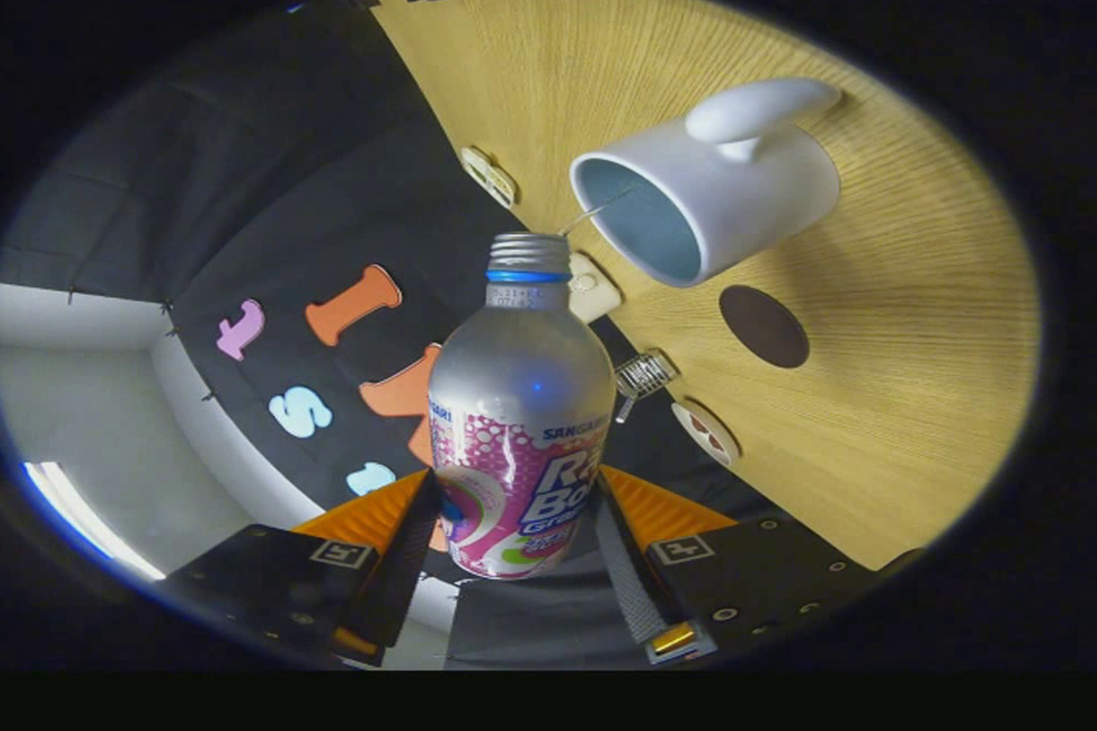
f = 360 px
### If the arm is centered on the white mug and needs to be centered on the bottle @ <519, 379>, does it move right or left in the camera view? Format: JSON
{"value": "left"}

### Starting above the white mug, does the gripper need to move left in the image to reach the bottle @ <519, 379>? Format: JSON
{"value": "yes"}

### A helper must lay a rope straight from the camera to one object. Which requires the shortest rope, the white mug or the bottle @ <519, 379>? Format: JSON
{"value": "the white mug"}

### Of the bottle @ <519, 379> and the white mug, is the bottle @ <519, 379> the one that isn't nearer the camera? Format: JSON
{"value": "yes"}

